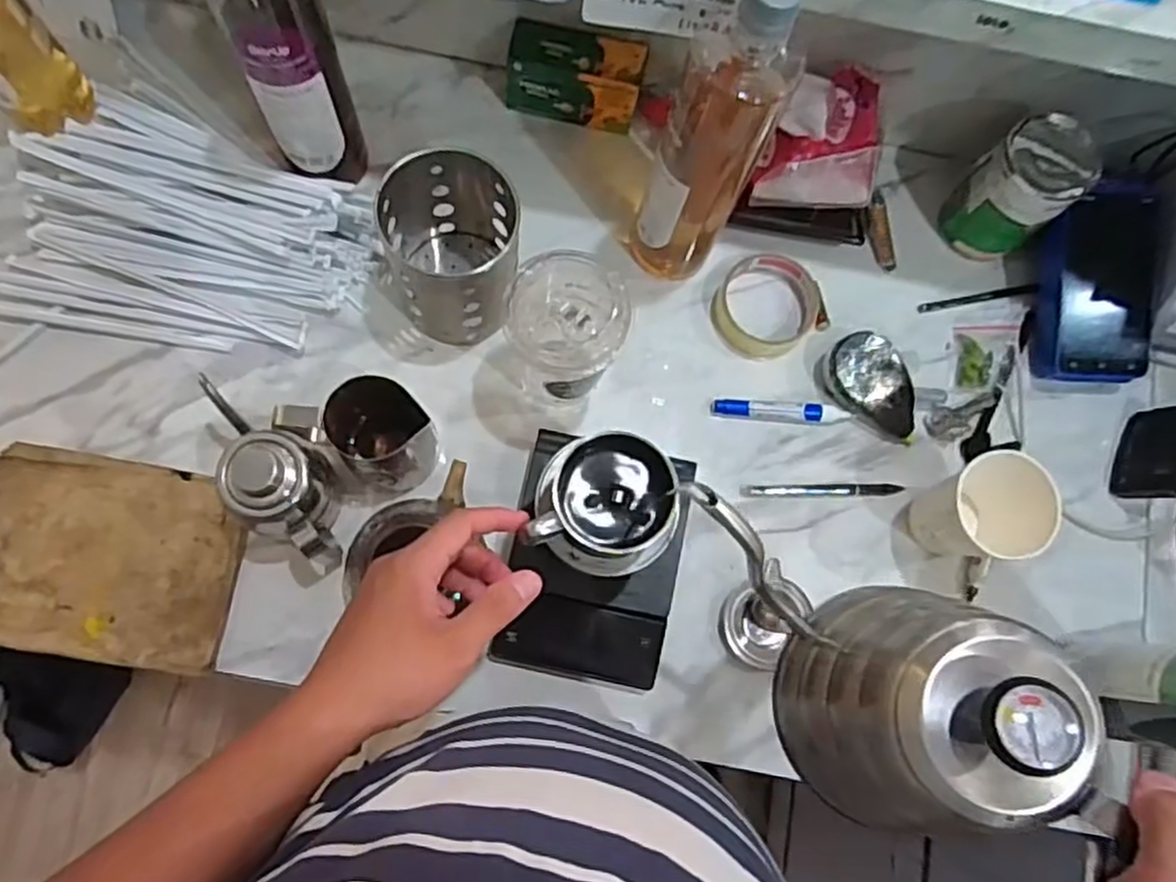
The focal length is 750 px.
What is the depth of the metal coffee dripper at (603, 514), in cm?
47.1
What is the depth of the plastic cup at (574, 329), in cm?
57.0
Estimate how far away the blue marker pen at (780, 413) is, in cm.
63.4
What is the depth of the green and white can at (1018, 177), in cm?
62.0
